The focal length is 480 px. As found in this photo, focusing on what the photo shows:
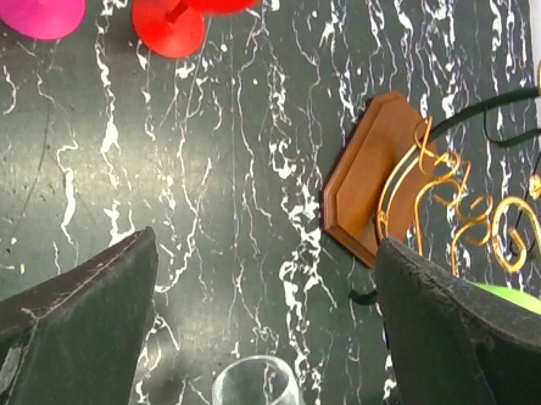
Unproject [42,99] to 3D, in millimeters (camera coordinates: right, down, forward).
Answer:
(-194, -88, 400)

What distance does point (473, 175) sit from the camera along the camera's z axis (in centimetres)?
71.0

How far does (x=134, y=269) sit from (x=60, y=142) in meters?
0.324

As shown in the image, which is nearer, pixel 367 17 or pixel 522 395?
pixel 522 395

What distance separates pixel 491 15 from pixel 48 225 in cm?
72.2

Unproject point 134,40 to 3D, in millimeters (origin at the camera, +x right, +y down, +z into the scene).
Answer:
(-128, -153, 444)

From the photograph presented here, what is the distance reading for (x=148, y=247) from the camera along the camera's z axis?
0.461 feet

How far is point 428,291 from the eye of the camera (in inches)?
3.88

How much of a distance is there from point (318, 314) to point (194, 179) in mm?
212

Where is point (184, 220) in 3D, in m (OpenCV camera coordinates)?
(-0.083, 0.017, 0.466)

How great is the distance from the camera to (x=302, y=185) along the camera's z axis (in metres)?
0.543

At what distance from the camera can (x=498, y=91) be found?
2.473 ft

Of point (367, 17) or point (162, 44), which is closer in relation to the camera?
point (162, 44)

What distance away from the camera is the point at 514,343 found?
0.216ft

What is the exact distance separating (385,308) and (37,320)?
3.58 inches

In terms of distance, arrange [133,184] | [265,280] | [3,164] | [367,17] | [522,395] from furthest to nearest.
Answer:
[367,17] > [265,280] > [133,184] > [3,164] > [522,395]

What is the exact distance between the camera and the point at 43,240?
39.8 cm

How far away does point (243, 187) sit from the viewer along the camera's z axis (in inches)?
19.72

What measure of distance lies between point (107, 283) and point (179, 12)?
39.3 centimetres

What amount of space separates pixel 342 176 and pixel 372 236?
0.271ft

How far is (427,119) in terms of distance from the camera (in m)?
0.651

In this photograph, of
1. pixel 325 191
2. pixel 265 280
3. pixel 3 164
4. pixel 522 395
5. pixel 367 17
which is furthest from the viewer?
pixel 367 17

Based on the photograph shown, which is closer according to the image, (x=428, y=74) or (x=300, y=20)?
(x=300, y=20)
